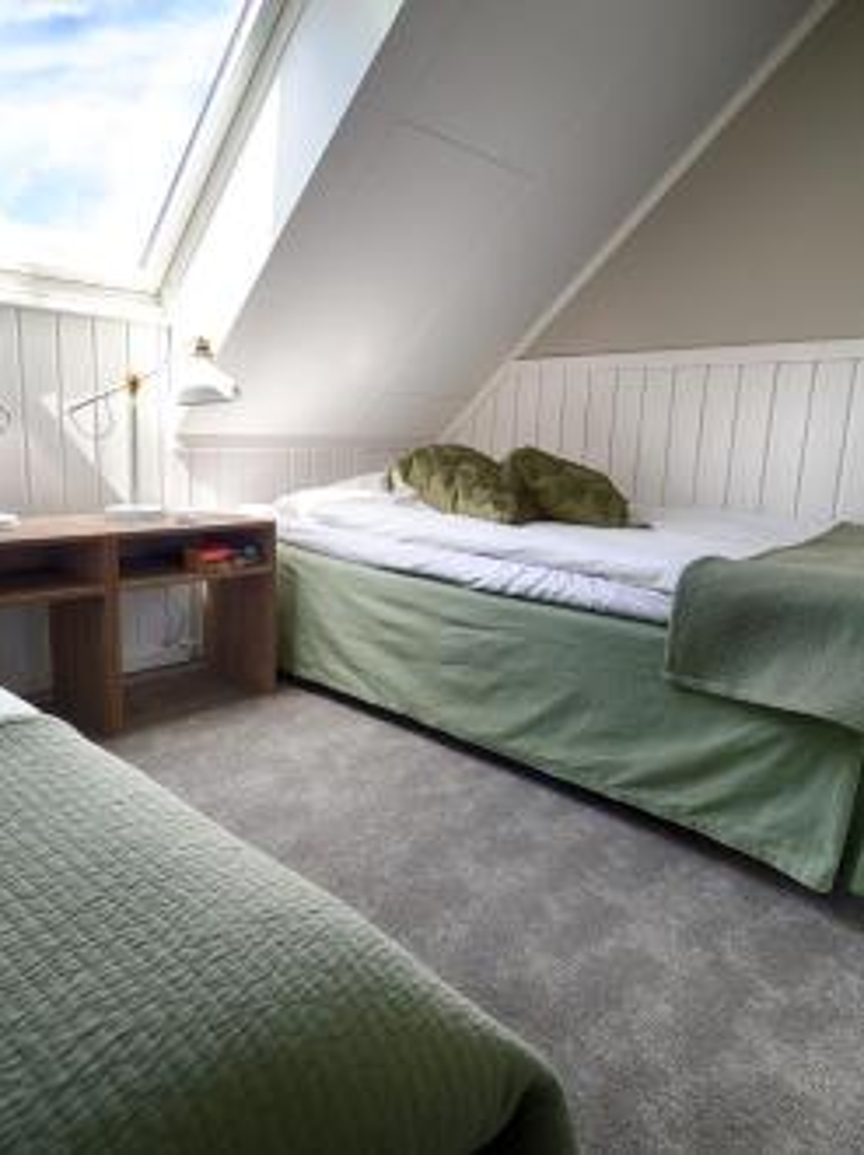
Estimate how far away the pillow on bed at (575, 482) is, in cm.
242.0
